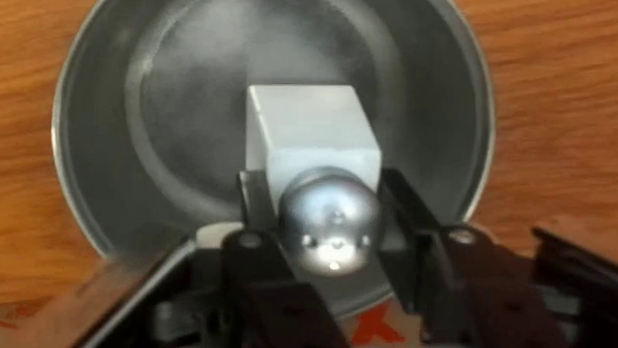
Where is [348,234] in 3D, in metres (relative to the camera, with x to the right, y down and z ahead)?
(0.008, 0.013, 0.135)

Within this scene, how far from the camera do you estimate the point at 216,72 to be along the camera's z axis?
207 mm

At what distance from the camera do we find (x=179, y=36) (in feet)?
0.659

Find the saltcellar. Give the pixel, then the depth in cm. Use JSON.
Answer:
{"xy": [318, 133], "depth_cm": 16.9}

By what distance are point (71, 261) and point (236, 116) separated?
0.088 m

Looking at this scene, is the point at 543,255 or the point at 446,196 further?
the point at 446,196

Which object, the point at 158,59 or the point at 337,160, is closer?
the point at 337,160

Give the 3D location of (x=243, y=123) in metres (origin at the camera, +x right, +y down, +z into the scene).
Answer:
(-0.023, -0.018, 0.215)

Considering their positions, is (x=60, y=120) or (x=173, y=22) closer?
(x=60, y=120)

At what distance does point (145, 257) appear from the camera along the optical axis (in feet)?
0.379

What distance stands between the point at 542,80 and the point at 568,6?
0.081ft

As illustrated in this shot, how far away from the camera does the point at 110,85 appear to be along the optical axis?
0.623 ft

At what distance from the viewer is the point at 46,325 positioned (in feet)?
0.315

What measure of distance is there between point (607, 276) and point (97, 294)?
9.0 cm

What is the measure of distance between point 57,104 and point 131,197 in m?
0.050

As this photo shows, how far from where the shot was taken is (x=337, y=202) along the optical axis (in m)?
0.149

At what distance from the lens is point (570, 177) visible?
0.237 meters

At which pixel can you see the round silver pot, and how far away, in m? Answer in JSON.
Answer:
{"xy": [208, 61], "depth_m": 0.206}

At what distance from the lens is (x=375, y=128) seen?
0.718 ft
